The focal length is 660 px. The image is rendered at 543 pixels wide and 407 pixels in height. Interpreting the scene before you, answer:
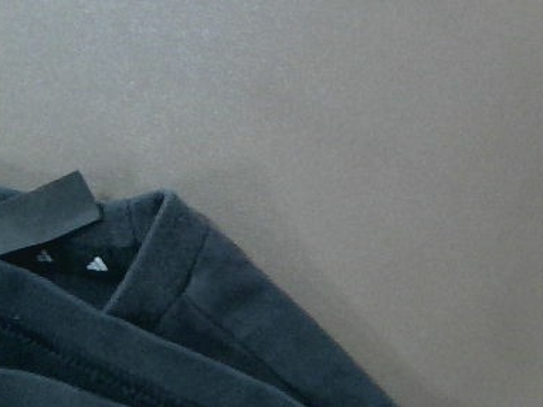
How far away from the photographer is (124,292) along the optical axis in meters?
0.18

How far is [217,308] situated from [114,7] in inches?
3.94

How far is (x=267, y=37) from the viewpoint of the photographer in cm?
19.9

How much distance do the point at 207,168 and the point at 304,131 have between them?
0.102ft

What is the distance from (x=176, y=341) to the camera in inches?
7.19

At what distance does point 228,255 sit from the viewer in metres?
0.18

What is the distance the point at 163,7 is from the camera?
20.5cm

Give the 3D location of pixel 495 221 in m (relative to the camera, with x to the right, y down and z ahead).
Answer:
(0.063, 0.005, 0.183)

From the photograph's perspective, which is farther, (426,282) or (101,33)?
(101,33)

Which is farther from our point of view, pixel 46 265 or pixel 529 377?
pixel 46 265

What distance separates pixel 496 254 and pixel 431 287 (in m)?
0.02

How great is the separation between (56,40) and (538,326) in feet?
0.55

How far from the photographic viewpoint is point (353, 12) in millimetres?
194

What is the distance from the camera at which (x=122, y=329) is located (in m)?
0.18

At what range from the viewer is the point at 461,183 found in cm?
18.5

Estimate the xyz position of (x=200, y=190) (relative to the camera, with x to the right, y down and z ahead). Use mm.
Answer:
(-22, -4, 200)

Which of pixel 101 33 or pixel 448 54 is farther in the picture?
pixel 101 33

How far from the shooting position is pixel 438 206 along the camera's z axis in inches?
7.32

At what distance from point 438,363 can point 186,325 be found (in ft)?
0.24

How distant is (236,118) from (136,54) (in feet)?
0.12

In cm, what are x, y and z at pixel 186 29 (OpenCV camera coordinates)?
(-2.6, -5.3, 20.4)
